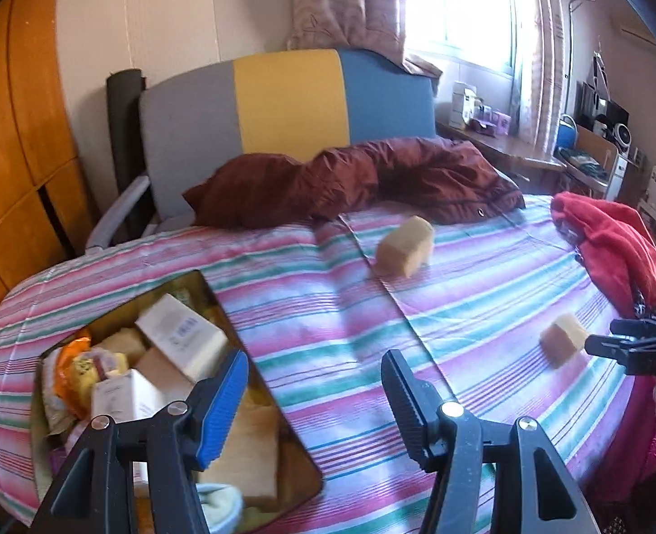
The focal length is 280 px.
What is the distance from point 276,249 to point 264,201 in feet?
0.26

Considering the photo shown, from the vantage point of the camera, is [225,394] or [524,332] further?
[524,332]

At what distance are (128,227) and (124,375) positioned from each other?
1069 mm

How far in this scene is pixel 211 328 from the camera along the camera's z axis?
22.2cm

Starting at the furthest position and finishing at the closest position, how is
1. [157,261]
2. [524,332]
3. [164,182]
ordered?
1. [164,182]
2. [157,261]
3. [524,332]

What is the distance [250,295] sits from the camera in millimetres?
336

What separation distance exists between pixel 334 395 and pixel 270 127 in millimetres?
887

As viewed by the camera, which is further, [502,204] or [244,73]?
[244,73]

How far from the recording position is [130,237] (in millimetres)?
972

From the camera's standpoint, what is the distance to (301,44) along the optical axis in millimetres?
862

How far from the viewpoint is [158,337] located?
21.7 cm

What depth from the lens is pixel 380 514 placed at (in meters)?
0.15

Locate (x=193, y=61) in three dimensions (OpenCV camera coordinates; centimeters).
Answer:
(-54.7, -87.9, 83.1)

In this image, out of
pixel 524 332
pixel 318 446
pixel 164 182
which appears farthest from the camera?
pixel 164 182

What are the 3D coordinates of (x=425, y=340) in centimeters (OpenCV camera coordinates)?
(10.6, 7.8, 27.8)

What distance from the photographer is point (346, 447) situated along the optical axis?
197 millimetres

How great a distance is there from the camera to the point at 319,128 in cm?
89.4

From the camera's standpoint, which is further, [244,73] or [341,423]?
[244,73]

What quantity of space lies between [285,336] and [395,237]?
18.3 centimetres

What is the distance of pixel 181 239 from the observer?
445 millimetres

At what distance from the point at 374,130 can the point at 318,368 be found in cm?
92.4

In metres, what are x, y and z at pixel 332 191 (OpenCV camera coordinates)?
(0.007, -0.118, 0.421)

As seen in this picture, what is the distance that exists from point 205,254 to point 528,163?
1179 mm
